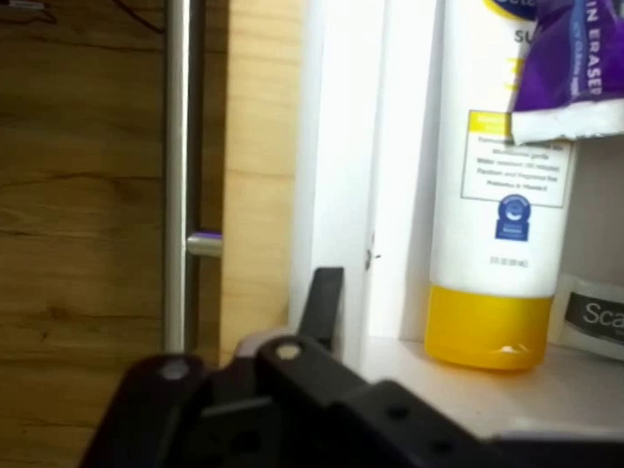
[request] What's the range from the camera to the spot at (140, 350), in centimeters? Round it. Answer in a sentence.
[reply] Along the camera's viewing axis, the spot at (140, 350) is 111 cm out.
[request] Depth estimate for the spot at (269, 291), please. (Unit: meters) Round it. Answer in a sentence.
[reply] The camera is separated from the spot at (269, 291) by 0.16 m.
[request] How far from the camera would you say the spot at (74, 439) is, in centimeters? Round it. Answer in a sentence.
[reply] The spot at (74, 439) has a depth from the camera of 118 cm.
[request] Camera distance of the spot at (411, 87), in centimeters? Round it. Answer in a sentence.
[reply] The distance between the lens and the spot at (411, 87) is 21 cm.
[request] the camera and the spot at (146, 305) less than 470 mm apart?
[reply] no
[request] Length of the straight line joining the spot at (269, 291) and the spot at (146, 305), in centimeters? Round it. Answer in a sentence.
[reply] The spot at (269, 291) and the spot at (146, 305) sit about 97 cm from each other.
